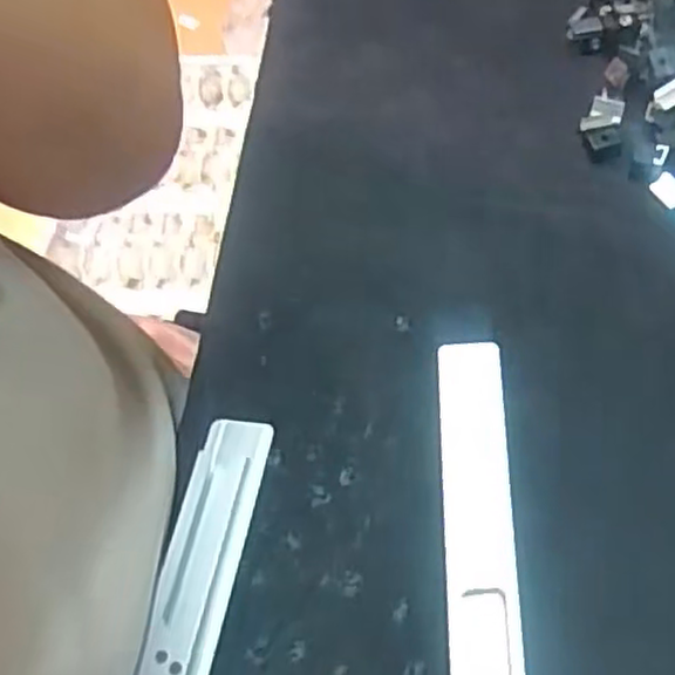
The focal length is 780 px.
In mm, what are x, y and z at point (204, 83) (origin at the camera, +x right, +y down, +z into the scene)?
(-211, -440, 1440)

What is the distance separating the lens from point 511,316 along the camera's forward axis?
1.128 feet

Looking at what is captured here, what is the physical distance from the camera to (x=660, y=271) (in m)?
0.338

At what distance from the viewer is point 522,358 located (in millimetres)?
337

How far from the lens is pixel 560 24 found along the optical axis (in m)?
0.420

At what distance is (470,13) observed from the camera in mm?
435

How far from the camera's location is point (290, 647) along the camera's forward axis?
0.301 m

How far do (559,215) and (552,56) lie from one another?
0.104 metres

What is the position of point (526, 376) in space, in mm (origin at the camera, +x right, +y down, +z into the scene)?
(84, 17, 333)

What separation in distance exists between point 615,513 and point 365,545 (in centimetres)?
10.1

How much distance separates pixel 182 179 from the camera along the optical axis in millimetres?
1328

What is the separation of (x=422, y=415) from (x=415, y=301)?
5.5cm

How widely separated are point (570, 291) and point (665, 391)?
6.3 centimetres

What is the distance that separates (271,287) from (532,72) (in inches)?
7.14

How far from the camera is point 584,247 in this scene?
0.352 m

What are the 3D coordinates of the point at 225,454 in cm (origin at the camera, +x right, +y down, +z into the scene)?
(-4.1, 4.7, 34.0)

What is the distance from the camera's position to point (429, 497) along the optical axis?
0.312 m
